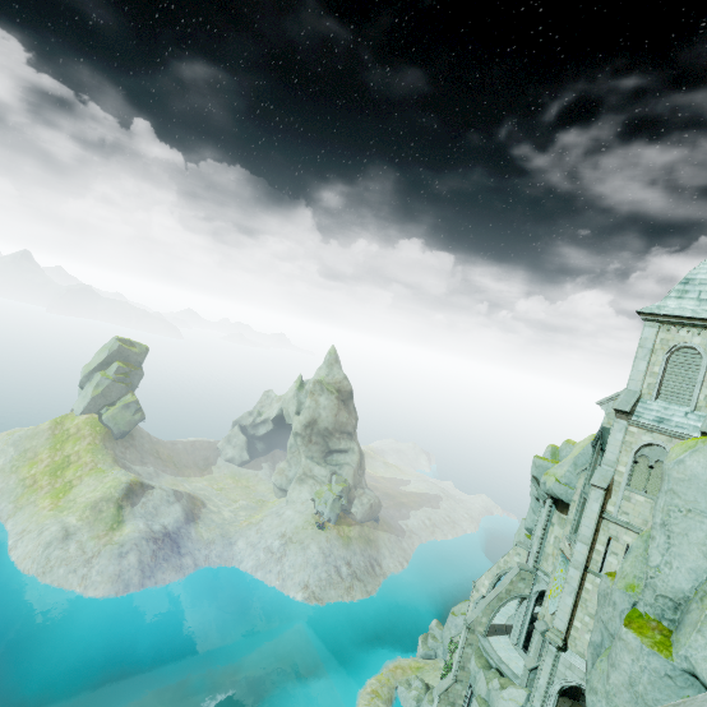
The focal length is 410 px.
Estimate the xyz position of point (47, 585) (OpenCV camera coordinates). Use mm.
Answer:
(-36054, 27357, 47299)

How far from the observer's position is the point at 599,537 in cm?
2510

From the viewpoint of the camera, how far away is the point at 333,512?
66238 millimetres

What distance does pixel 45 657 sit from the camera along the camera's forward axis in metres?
41.2

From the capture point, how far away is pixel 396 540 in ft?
247

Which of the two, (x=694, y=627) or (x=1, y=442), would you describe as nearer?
(x=694, y=627)

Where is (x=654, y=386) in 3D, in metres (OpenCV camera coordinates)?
(18.15, 2.01, 24.94)

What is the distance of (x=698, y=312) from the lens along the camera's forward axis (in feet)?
78.3

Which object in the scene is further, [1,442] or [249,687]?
[1,442]

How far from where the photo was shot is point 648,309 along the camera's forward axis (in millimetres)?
25504

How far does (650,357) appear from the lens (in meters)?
25.2

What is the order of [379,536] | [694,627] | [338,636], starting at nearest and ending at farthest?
[694,627], [338,636], [379,536]

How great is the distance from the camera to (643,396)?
2522cm

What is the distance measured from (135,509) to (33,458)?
21.4 m

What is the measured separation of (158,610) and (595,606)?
48.0 meters

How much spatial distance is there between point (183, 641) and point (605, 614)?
53954 millimetres

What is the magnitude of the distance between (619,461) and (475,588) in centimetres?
2343

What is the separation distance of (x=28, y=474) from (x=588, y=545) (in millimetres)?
74492

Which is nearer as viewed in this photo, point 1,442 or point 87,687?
point 87,687

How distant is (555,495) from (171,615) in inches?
1832

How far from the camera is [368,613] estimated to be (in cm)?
5822

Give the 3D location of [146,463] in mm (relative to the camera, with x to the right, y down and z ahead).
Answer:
(-37768, 20178, 73452)

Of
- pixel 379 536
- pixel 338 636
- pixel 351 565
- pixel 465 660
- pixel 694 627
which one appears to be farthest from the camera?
pixel 379 536
